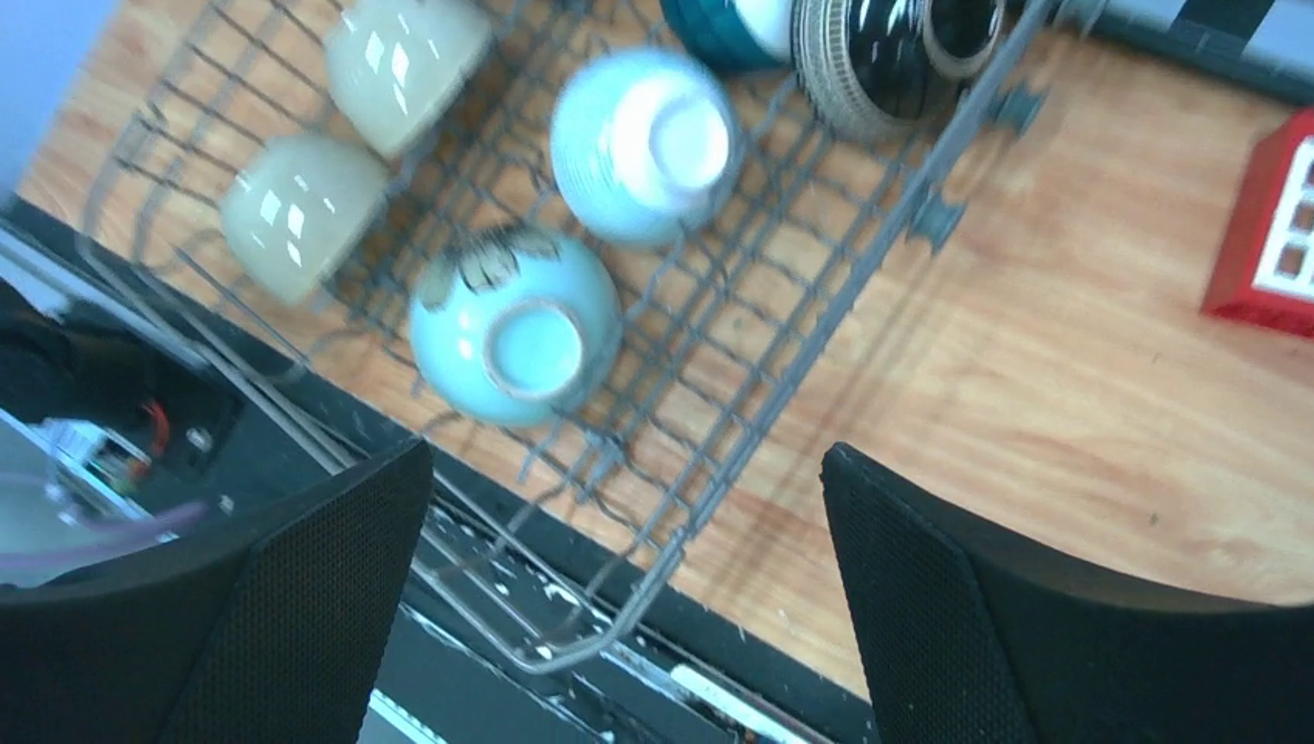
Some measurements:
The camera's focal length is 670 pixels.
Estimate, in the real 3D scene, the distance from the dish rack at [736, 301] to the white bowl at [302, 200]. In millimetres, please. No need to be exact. 264 millimeters
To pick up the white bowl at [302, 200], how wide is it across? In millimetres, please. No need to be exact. 100 millimeters
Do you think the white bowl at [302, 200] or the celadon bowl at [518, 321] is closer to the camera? the celadon bowl
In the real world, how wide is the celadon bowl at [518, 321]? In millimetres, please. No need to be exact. 113 millimeters
